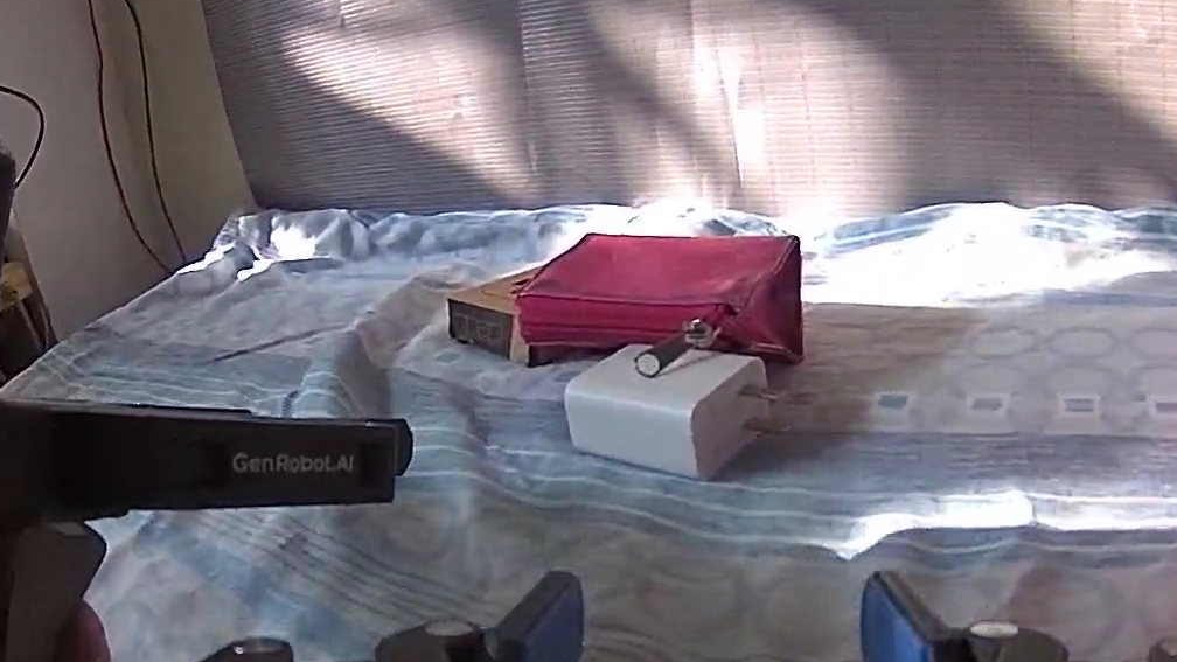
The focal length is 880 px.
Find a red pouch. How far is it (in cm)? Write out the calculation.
Position in the image: (611, 292)
Opposite edges: (519, 295), (800, 298)
Size in pixels = sqrt((800 - 519)^2 + (298 - 295)^2) = 281 px
Actual size: about 11.0 cm
Depth = focal length * actual size / size in pixels = 880 * 11.0 / 281 = 34.4 cm
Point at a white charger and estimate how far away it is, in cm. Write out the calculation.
Position in the image: (682, 419)
Opposite edges: (564, 398), (755, 420)
Size in pixels = sqrt((755 - 564)^2 + (420 - 398)^2) = 192 px
Actual size: about 6.5 cm
Depth = focal length * actual size / size in pixels = 880 * 6.5 / 192 = 29.8 cm
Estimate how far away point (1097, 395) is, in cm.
29.7
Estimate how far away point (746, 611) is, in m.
0.222
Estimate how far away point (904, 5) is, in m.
0.421
